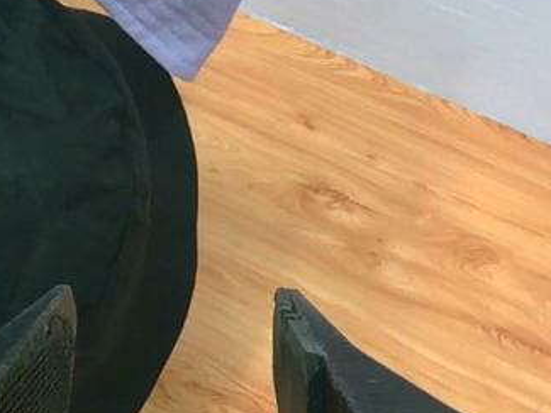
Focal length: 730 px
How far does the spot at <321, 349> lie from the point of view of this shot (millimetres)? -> 109 mm.
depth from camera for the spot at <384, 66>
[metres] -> 0.638 m.
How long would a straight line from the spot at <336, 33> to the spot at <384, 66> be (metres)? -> 0.051 m.
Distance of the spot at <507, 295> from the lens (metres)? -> 0.544 m.
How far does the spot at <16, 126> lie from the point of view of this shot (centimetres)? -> 24.0 cm.
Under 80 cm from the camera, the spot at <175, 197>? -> Yes.
